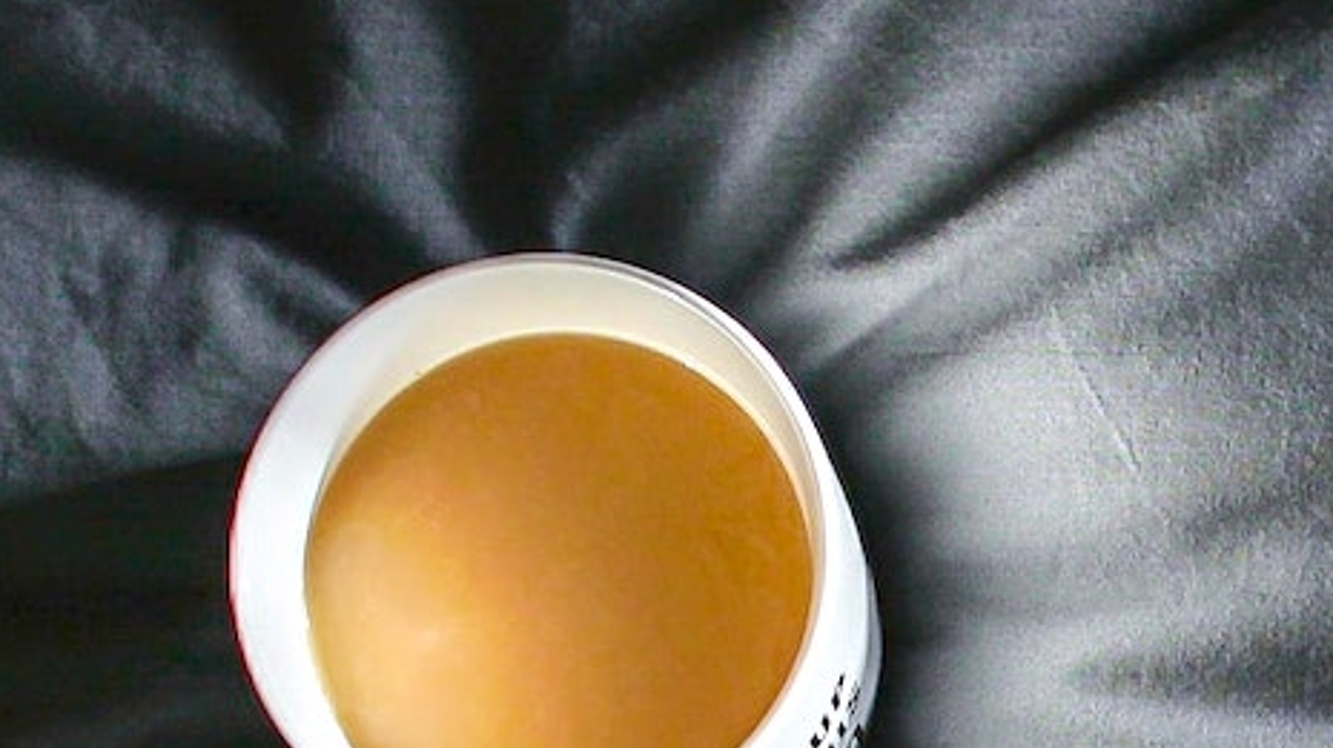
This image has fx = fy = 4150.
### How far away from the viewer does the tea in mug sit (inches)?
23.6 inches

